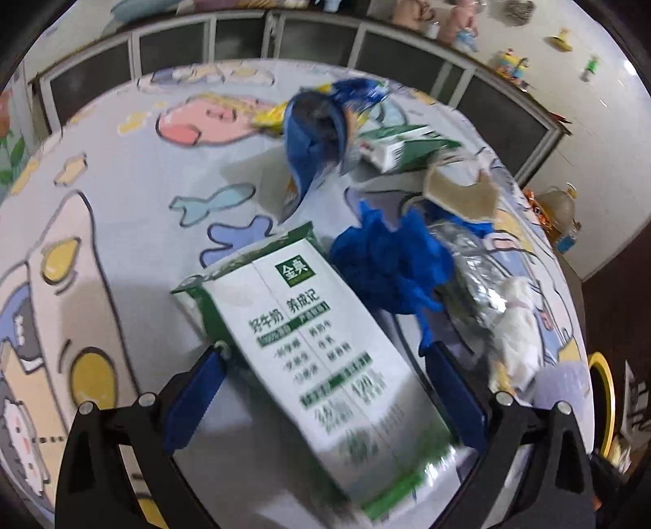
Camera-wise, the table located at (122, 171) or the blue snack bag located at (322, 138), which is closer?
The blue snack bag
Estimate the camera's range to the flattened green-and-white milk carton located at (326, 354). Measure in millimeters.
91 millimeters
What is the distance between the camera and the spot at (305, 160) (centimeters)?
13.2 centimeters
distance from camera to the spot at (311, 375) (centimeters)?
8.5 centimeters
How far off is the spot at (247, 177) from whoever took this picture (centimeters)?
17.7 centimeters
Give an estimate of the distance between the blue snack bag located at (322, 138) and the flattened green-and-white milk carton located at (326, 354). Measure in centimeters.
11.1 centimeters
